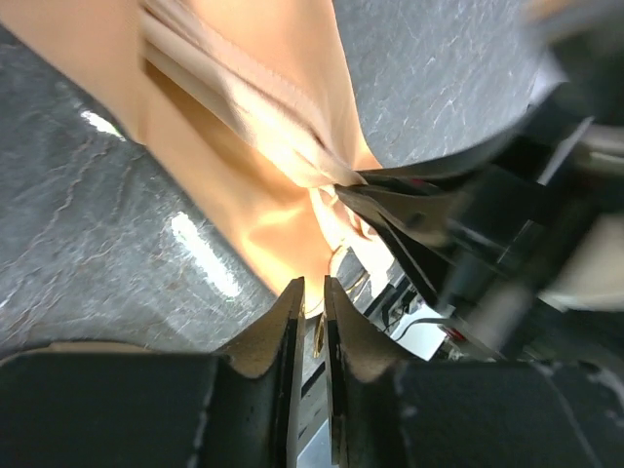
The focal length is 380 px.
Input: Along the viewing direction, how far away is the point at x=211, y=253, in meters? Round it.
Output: 0.19 m
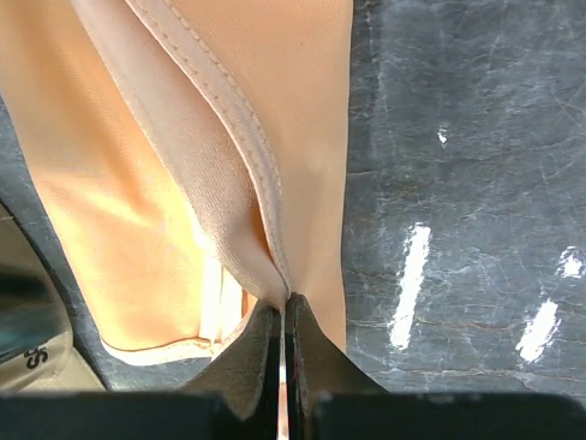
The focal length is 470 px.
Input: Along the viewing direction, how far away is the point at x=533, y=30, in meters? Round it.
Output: 0.12 m
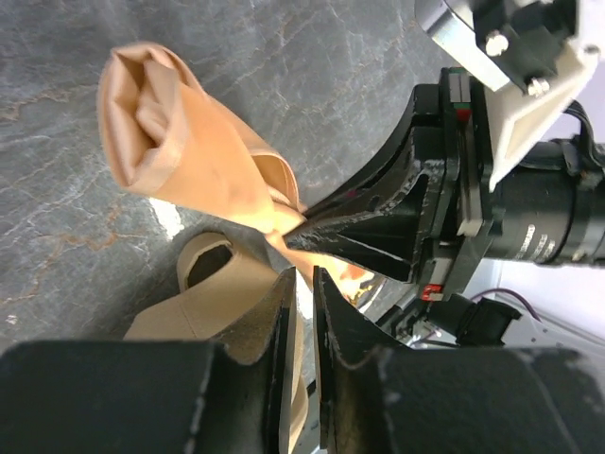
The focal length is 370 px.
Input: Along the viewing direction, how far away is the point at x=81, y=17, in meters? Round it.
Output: 0.18 m
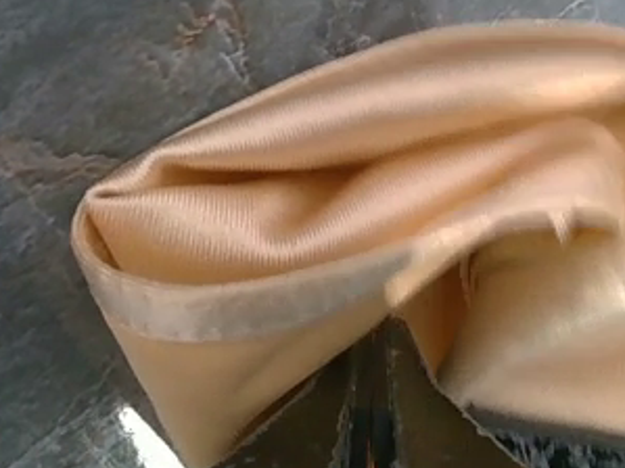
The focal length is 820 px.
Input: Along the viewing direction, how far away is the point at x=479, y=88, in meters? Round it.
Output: 0.12 m
